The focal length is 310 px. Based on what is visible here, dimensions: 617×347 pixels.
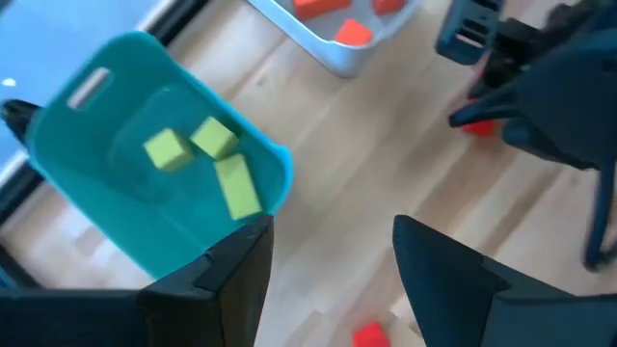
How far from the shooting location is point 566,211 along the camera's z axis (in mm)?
309

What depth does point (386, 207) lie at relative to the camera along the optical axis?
12.34 inches

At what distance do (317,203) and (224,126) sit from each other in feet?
0.387

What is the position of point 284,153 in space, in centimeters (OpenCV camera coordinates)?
(-2.2, -1.9, 26.5)

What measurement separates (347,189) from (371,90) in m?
0.108

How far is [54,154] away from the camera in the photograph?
26.9 centimetres

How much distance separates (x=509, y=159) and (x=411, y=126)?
0.105 m

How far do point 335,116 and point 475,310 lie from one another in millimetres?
279

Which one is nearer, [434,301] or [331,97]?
[434,301]

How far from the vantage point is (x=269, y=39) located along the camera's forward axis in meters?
0.338

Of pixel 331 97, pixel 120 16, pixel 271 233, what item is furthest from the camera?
pixel 120 16

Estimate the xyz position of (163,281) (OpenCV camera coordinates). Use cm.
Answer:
(-3.0, 2.1, 6.3)

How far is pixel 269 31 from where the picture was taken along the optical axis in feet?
1.113

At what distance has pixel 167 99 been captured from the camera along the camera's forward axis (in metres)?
0.332

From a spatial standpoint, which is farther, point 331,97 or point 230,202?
point 331,97

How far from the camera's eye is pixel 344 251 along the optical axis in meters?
0.310

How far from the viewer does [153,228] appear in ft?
0.990
